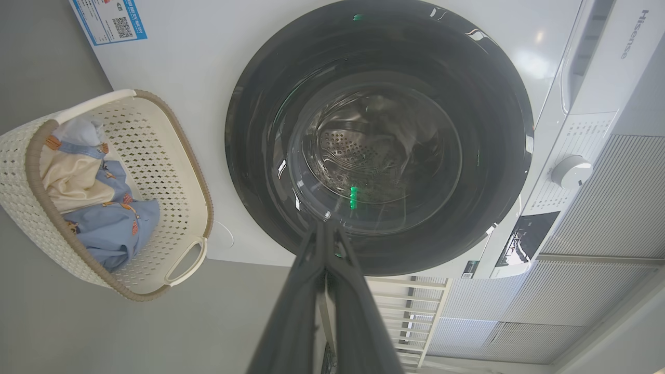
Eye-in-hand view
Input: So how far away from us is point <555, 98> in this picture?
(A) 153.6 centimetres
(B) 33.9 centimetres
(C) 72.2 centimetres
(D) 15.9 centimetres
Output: (B)
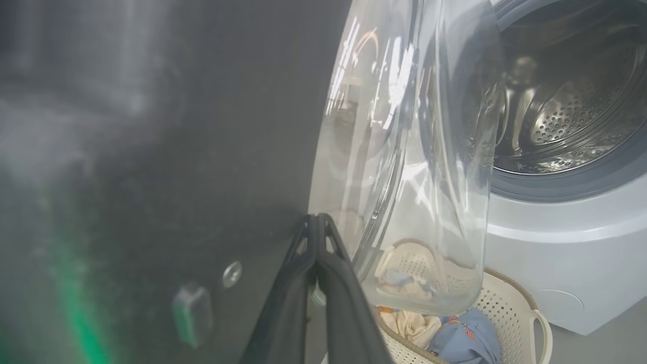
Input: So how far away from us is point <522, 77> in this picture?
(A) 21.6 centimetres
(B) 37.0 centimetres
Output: (B)
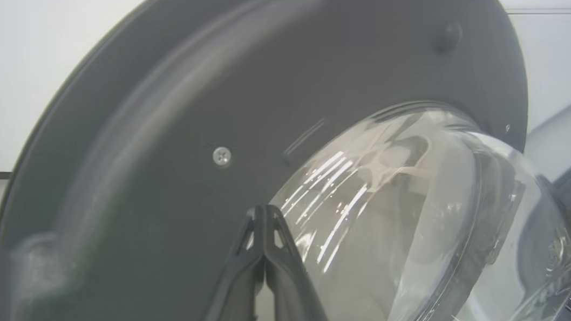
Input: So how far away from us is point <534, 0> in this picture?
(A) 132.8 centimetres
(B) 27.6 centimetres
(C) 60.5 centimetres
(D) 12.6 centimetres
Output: (B)
